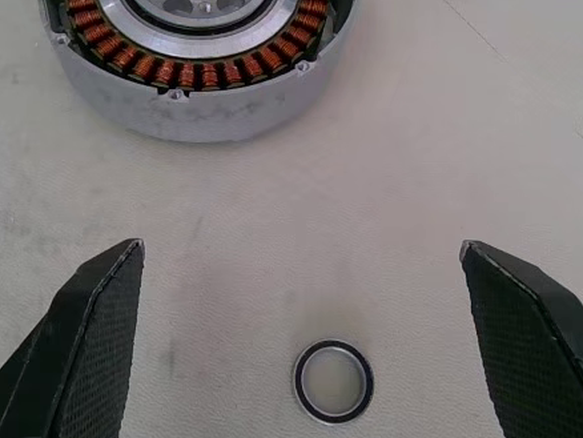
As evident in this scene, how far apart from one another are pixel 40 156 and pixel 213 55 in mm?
59

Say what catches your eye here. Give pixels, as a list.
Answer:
- small ring (332, 380)

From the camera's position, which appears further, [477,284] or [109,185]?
[109,185]

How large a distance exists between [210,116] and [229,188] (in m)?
0.022

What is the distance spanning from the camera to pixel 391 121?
17.3 centimetres

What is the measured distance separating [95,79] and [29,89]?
33 mm

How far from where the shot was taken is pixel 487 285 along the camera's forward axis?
0.098 meters

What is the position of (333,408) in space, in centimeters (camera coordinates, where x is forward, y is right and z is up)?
(13.7, 1.0, -4.7)

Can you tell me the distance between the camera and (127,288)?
9.0 centimetres

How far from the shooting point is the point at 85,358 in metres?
0.070

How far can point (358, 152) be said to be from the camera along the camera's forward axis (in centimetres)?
16.7

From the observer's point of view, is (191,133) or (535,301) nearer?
(535,301)

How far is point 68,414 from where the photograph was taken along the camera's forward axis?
0.065m

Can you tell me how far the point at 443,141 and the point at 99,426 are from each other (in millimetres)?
136

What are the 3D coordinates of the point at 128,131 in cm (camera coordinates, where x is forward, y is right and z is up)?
(15.8, -5.0, 2.7)

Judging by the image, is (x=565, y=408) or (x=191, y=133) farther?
(x=191, y=133)

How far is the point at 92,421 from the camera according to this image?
0.236 feet

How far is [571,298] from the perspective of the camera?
0.272 ft
